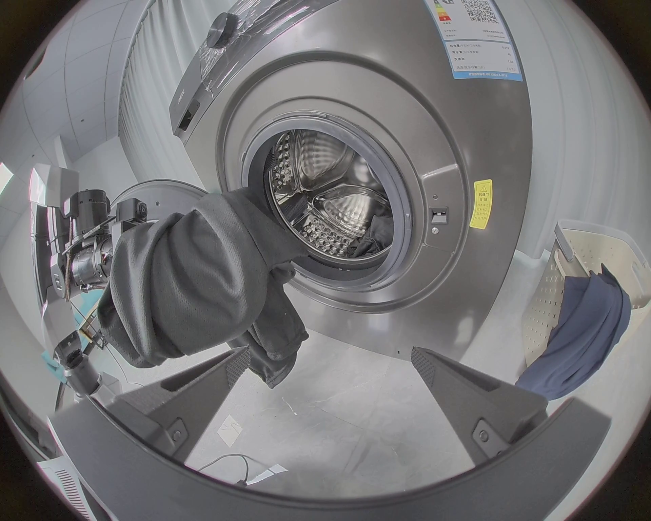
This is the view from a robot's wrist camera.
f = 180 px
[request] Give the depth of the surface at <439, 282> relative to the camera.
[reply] I'd say 23.1 centimeters.
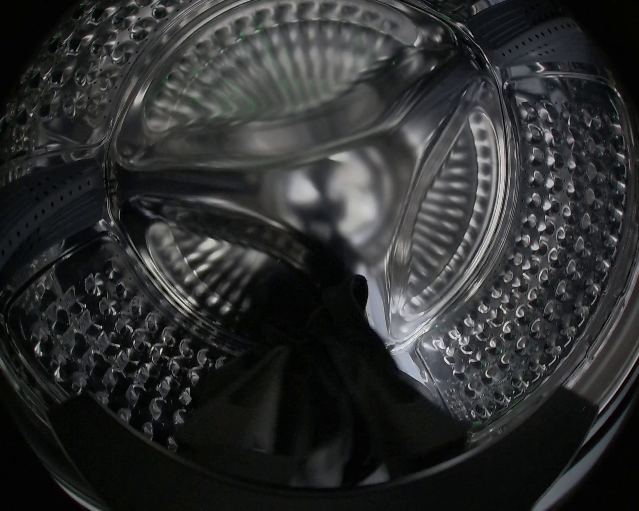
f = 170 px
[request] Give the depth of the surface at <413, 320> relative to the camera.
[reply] I'd say 22.7 centimeters.
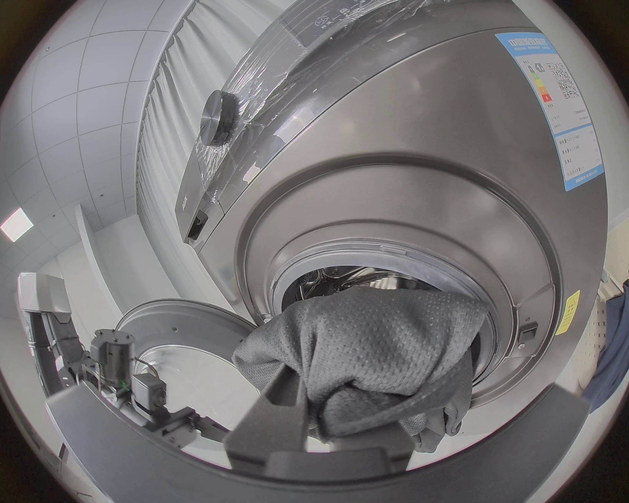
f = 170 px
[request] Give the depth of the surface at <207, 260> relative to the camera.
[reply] I'd say 30.7 centimeters.
